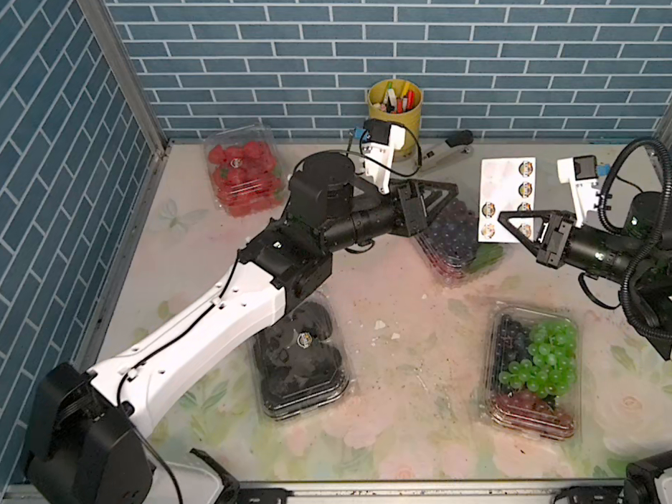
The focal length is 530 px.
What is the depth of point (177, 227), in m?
1.082
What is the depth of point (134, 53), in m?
1.085
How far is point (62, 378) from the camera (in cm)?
42.6
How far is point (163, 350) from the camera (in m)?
0.461
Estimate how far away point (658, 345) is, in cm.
58.2
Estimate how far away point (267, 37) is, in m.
1.062
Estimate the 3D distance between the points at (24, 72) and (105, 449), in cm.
66.6
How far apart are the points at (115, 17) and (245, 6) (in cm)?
25.7
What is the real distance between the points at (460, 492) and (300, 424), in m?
0.262
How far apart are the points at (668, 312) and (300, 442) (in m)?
0.572
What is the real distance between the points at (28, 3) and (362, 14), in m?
0.552
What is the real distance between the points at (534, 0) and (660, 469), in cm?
79.1
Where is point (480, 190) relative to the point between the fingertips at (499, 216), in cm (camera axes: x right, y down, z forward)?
-2.4, -3.7, 1.3
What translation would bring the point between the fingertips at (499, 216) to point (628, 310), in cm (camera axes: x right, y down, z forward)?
11.5, 9.7, -14.3
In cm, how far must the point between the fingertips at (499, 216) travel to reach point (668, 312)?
24.2
